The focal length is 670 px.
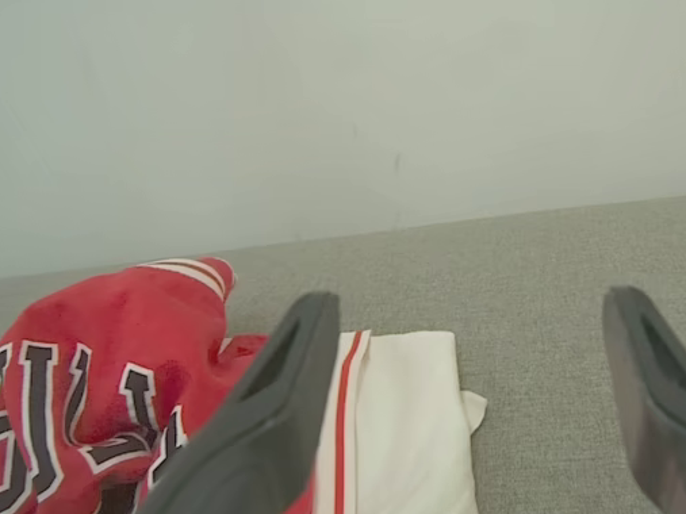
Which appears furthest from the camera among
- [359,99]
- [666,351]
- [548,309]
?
[359,99]

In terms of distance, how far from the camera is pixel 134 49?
67.5 cm

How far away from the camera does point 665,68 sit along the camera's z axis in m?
0.556

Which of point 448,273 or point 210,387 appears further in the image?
point 448,273

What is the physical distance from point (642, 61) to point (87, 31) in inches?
20.09

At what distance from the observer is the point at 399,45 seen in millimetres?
610

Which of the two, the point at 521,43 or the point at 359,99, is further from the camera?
the point at 359,99

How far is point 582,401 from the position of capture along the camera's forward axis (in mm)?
283

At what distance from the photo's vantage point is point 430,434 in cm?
27.0

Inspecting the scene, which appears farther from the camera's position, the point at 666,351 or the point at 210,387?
the point at 210,387

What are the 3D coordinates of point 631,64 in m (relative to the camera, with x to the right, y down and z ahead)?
(0.258, -0.177, 0.563)

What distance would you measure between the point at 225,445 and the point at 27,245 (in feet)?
2.608

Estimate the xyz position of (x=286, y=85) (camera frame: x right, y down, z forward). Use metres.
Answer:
(-0.049, -0.160, 0.653)

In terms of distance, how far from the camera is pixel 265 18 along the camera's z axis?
2.069ft

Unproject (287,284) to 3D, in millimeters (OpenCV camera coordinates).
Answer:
(-35, 19, 460)

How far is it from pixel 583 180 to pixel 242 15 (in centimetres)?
35.0

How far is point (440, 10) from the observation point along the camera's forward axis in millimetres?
587

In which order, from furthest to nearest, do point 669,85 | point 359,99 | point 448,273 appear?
point 359,99 > point 669,85 > point 448,273

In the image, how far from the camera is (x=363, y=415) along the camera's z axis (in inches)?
12.13

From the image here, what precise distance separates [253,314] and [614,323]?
0.350m

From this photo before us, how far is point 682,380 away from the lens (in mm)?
82

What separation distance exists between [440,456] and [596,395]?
8.2 cm
